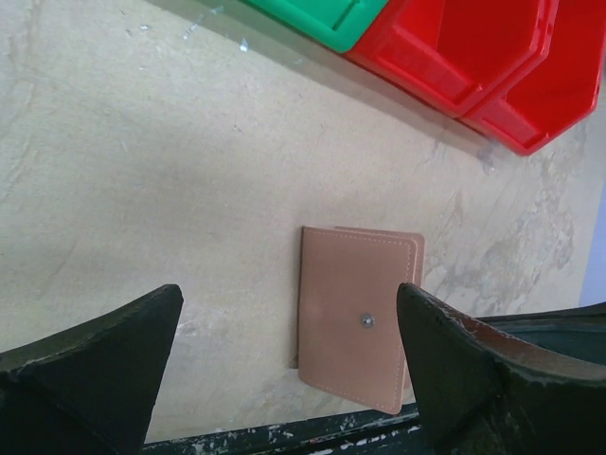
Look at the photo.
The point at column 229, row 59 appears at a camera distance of 204 mm.
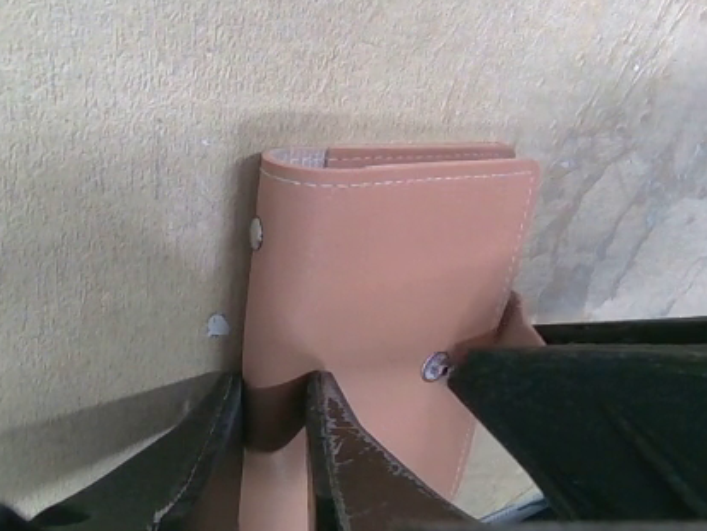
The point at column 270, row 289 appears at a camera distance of 132 mm.
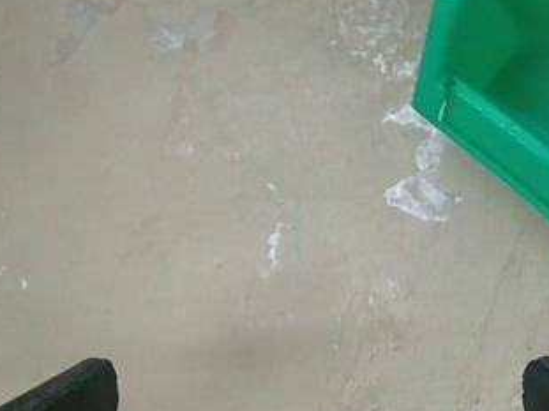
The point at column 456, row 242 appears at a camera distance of 317 mm.
